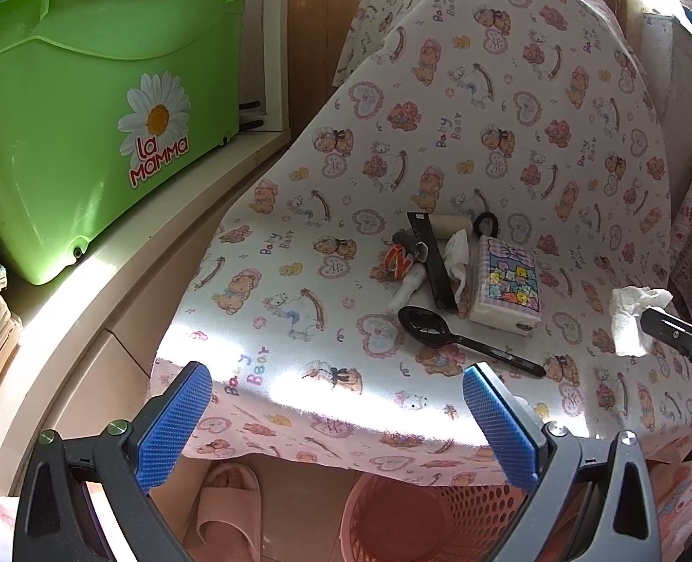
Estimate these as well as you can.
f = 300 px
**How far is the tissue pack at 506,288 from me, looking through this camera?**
0.194 m.

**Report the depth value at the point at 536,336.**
0.198 m.

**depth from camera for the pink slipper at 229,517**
0.338 m.

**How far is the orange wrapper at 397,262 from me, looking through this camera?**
0.227 m.

